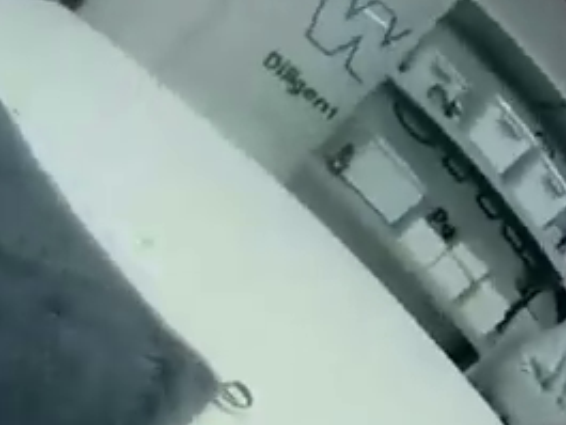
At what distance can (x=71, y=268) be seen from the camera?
0.270 meters

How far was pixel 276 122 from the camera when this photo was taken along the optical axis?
2.591 m

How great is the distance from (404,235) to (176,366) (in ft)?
6.899

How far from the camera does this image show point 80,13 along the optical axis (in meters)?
2.456

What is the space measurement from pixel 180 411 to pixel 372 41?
99.00 inches

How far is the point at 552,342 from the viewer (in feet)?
3.714

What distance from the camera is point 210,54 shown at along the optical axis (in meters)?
2.539

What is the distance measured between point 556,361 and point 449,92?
127.4cm

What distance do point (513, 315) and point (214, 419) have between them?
100.59 inches

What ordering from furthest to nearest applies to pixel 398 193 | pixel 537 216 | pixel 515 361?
pixel 398 193 → pixel 537 216 → pixel 515 361

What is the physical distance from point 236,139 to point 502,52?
1591 millimetres

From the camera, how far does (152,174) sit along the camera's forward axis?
0.522m

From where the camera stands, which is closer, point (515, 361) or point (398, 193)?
point (515, 361)

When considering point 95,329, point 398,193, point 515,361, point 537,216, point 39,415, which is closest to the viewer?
point 39,415

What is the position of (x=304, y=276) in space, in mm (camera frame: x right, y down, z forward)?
(31, 89, 631)

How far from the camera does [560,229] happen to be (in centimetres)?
242.4

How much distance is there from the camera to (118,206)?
1.339 ft

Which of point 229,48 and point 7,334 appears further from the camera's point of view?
point 229,48

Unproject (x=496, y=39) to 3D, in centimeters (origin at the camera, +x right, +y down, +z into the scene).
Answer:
(107.4, -86.3, 193.7)

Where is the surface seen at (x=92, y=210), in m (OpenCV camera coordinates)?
(-0.164, -0.005, 0.370)

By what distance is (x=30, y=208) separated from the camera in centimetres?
28.2

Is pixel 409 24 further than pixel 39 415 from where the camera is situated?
Yes

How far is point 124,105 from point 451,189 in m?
2.213
